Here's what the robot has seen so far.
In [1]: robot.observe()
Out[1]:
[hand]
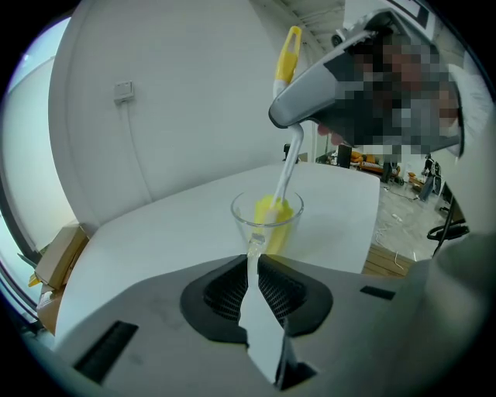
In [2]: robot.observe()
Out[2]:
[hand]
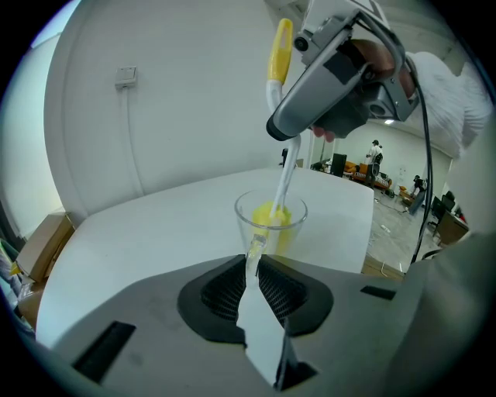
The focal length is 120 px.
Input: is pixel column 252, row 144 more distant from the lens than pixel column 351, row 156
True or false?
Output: false
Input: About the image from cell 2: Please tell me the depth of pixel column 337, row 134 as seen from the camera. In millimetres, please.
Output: Somewhere near 98 mm.
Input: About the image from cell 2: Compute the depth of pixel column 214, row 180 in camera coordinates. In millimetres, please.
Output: 514 mm, roughly.
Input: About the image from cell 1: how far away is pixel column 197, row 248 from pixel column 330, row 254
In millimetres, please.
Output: ~240 mm
